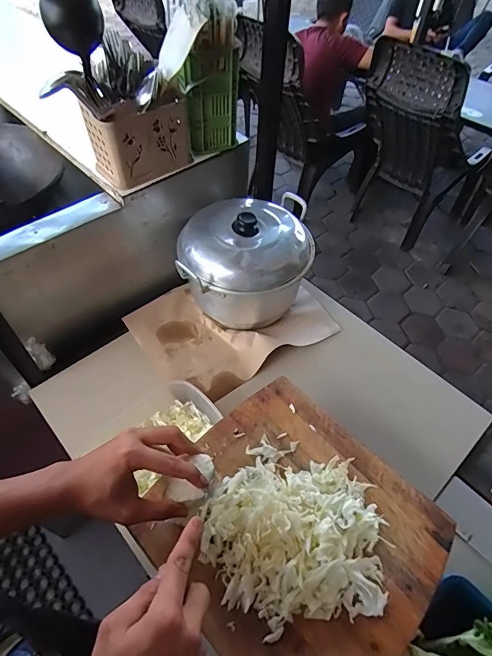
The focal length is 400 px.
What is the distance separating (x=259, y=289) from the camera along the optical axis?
2.258ft

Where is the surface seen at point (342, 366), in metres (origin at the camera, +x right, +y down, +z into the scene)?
(0.189, 0.075, 0.780)

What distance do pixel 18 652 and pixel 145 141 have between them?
0.659 metres

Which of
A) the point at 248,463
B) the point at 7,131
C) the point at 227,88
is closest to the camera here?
the point at 248,463

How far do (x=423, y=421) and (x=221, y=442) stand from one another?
40.0cm

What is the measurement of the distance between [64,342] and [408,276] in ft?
6.464

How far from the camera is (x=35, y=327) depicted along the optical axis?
28.44 inches

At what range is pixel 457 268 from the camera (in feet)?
7.484

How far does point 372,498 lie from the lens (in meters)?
0.483

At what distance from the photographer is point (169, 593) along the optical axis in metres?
0.308

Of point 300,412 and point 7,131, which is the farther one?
point 7,131

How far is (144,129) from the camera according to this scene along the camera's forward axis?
632 millimetres

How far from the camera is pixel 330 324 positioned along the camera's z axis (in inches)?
32.49

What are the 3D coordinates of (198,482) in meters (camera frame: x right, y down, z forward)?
(-0.048, 0.154, 0.395)

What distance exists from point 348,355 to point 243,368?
0.214 meters

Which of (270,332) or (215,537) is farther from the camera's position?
(270,332)

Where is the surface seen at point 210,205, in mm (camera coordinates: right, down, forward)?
(-71, -243, 785)

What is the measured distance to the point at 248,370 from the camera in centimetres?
75.1

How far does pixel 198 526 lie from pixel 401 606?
0.779ft

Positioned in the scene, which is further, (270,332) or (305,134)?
(305,134)

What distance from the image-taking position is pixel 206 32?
0.612m

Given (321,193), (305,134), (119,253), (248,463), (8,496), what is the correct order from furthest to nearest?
(321,193) > (305,134) > (119,253) > (248,463) > (8,496)

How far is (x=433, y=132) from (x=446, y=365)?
1.057 m
